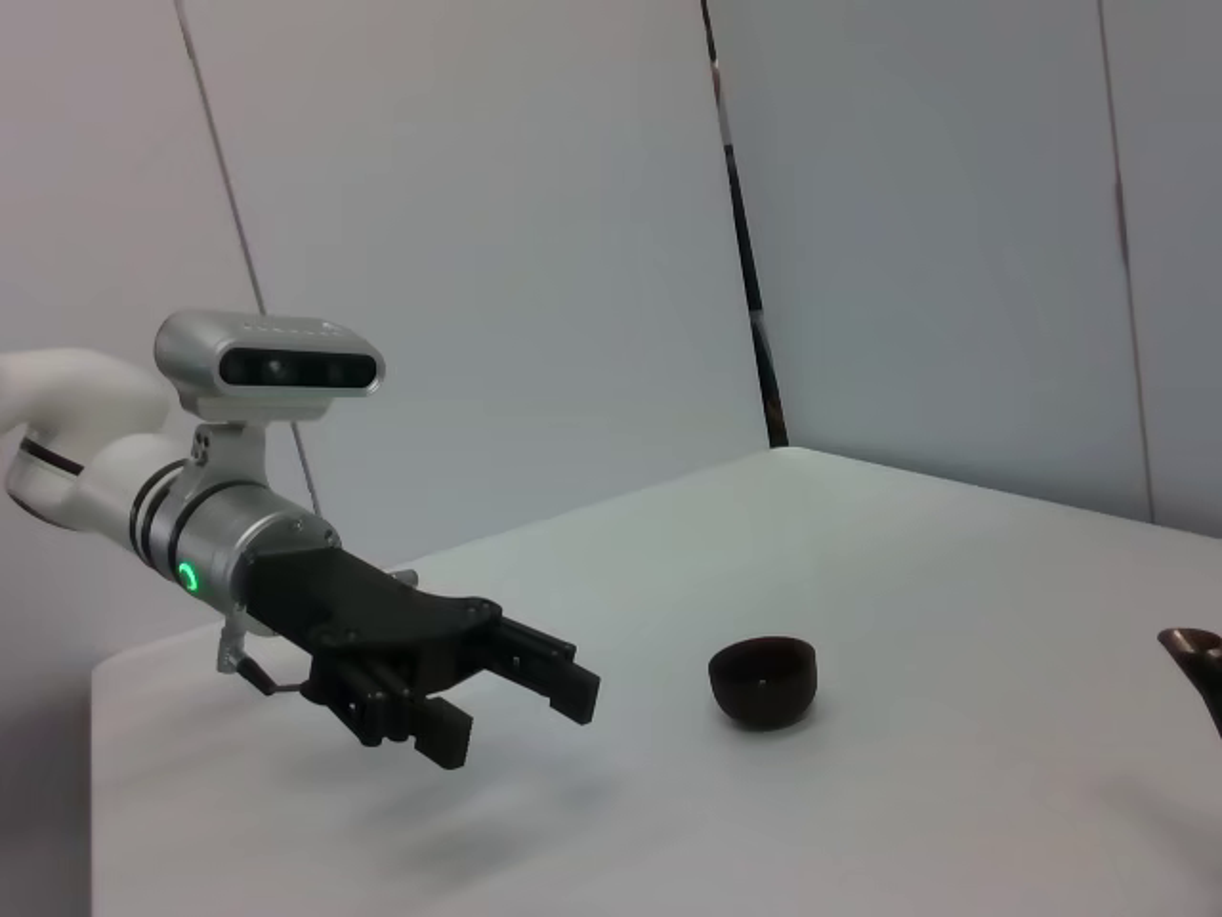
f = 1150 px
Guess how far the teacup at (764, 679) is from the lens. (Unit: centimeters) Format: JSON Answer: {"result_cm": 56.4}
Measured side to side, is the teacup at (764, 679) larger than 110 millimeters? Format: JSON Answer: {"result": false}
